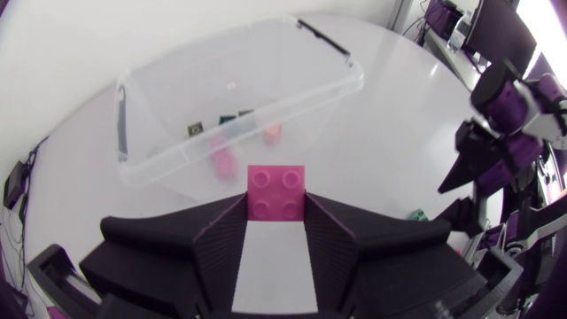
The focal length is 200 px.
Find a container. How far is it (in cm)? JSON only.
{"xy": [168, 97], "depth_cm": 28.3}
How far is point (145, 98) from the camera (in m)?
0.255
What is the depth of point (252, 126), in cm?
17.0
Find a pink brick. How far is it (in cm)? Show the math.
Pixel: (275, 188)
Edge pixels: (246, 193), (304, 193)
Apparent size = 304 - 246 = 58 px
Actual size ≈ 3.0 cm
Distance = focal length × actual size / apparent size = 200 × 3.0 / 58 = 10.3 cm
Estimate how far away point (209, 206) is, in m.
0.074
